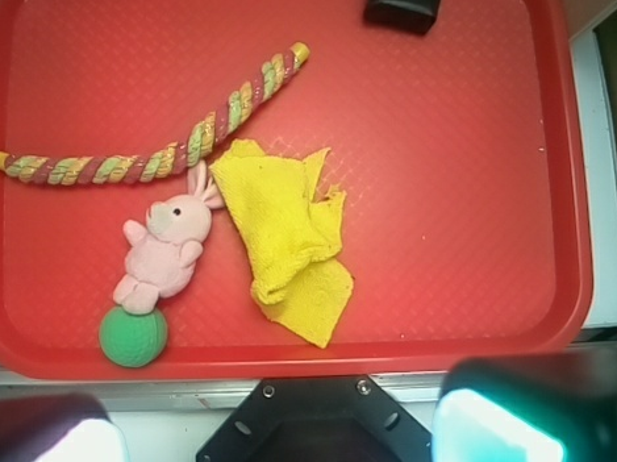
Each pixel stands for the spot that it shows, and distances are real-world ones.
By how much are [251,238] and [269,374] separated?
0.294 feet

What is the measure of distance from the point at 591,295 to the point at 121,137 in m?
0.337

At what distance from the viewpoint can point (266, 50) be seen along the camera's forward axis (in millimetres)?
311

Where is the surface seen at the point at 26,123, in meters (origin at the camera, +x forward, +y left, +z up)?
(0.293, 0.198, 0.077)

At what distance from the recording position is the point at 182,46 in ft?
1.009

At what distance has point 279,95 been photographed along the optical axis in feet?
1.007

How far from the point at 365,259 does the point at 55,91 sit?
247 millimetres

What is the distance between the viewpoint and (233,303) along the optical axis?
0.285m

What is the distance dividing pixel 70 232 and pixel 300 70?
0.194m

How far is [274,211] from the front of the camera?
0.258 m

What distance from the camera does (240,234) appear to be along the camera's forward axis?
290mm

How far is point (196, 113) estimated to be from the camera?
0.301 m

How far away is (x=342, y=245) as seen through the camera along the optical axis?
0.295 metres

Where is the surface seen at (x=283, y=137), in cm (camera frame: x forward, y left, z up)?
(30.3, 1.7, 6.4)

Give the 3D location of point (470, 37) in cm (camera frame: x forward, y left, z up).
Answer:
(32.3, -11.7, 14.0)

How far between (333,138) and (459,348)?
0.165 meters

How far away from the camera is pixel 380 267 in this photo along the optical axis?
29.5 cm

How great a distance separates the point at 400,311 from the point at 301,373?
7.8 cm
